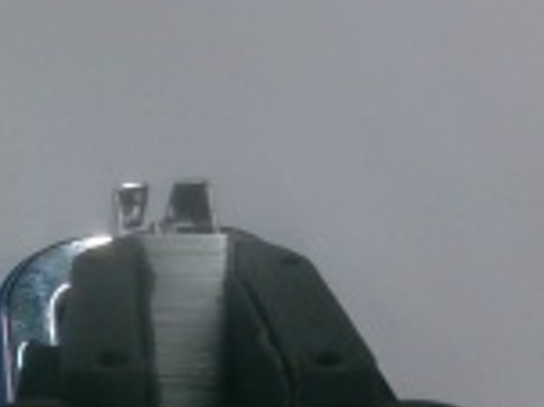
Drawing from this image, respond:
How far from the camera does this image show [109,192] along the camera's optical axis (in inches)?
6.31

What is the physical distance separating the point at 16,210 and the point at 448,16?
0.115 metres

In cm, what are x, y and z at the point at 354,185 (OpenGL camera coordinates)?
(1.7, 0.4, -17.4)

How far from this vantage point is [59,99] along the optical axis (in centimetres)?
16.9

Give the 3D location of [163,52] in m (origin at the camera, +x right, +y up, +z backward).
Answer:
(-0.025, 0.035, -0.182)

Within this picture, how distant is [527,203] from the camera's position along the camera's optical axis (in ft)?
0.594

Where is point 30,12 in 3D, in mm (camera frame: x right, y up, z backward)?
(-56, 45, -179)

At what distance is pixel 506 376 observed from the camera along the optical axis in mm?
160

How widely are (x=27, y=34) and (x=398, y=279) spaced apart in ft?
0.322

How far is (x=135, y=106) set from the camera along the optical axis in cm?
17.3

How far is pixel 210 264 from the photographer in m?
0.094

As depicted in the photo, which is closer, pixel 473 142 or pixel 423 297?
pixel 423 297

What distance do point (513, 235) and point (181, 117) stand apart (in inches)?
2.92

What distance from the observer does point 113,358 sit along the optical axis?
74 mm

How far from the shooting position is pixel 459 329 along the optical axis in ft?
0.534

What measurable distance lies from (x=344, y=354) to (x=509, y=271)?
0.341 feet

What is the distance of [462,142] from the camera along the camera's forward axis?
0.186 meters

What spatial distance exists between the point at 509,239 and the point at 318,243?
0.041 m
